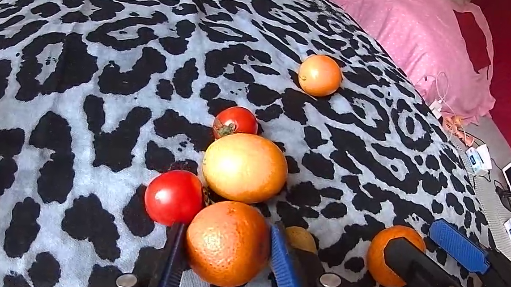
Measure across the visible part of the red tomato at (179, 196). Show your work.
True size ≈ 2.8 cm
Opposite edges: (144, 201), (203, 194)
Size in pixels = √((203 - 144)² + (201 - 194)²) = 59 px
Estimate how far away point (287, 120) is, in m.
0.199
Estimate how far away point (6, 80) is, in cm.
15.0
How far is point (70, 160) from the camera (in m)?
0.139
